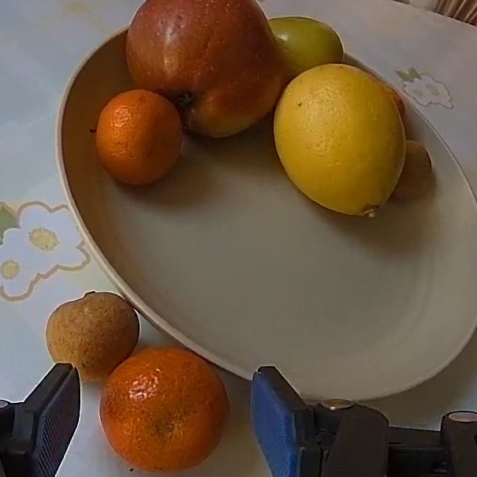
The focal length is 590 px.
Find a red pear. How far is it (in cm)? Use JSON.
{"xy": [206, 61], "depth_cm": 21.8}
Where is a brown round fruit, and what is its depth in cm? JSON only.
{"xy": [94, 337], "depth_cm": 17.1}
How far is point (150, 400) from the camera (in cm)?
15.8
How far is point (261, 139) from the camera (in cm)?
26.5
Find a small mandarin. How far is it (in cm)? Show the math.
Location: (139, 137)
Edges: (122, 183), (153, 93)
Size in the image = √((153 - 122)² + (183 - 93)²) = 95 px
Real size ≈ 3.6 cm
Depth = focal length · real size / size in the image = 590 · 3.6 / 95 = 22.4 cm
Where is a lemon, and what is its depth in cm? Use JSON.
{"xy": [340, 139], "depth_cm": 21.8}
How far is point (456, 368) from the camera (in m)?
0.232
